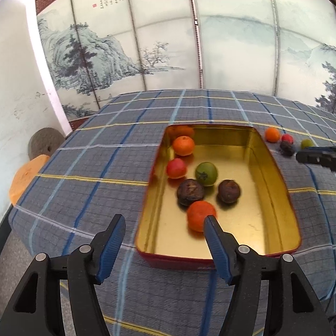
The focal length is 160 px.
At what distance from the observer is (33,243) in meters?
0.18

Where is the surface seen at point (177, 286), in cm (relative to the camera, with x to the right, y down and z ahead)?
(1.1, 13.0, 14.0)

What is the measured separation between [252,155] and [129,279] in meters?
0.29

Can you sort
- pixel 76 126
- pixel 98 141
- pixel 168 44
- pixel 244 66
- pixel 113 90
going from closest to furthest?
pixel 98 141 < pixel 244 66 < pixel 168 44 < pixel 113 90 < pixel 76 126

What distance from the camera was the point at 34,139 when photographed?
1093mm

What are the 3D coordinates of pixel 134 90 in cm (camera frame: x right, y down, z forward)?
(-26.6, -64.0, 118.9)

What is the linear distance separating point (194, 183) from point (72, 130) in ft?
6.05

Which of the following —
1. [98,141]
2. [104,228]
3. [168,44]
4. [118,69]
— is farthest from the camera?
[118,69]

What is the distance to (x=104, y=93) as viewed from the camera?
1238mm

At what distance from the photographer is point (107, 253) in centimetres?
7.2

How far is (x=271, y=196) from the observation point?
0.20 metres

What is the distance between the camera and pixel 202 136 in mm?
304

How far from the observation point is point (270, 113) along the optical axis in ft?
1.40

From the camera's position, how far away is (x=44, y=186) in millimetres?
287

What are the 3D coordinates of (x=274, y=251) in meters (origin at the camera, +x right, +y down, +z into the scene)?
(0.135, 0.102, 0.147)

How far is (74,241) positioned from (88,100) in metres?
1.49

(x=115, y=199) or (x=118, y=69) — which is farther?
(x=118, y=69)

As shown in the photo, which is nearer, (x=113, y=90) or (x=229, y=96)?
(x=229, y=96)

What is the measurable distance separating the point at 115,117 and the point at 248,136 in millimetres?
413

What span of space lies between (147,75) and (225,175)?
1112mm

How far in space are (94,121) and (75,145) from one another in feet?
0.47

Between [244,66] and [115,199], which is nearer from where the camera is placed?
[115,199]

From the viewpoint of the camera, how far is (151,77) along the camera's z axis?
1.07 m
